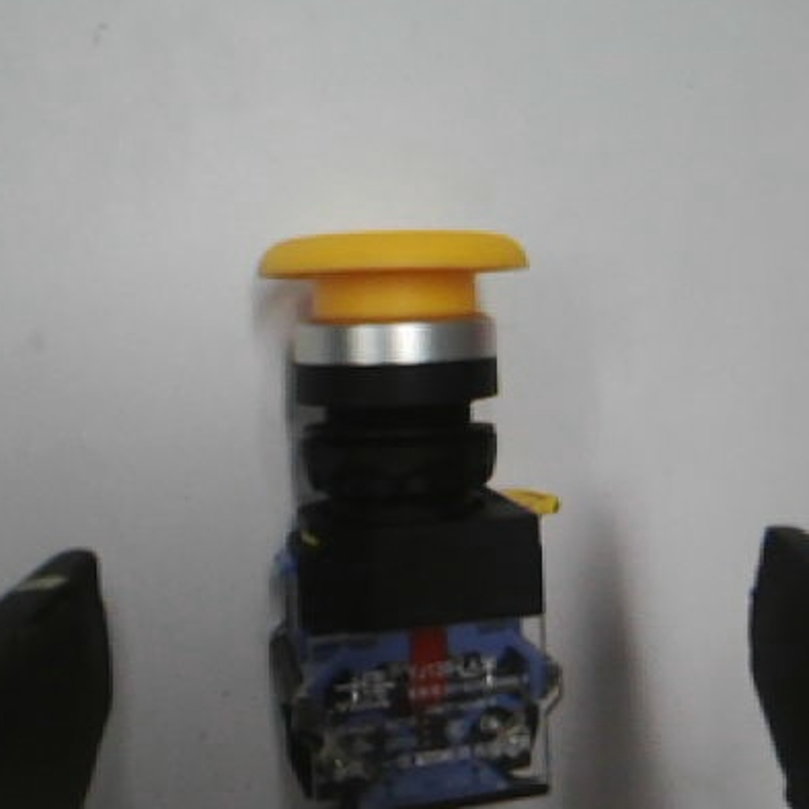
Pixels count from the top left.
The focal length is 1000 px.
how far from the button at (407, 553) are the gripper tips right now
roughly 0.9 cm
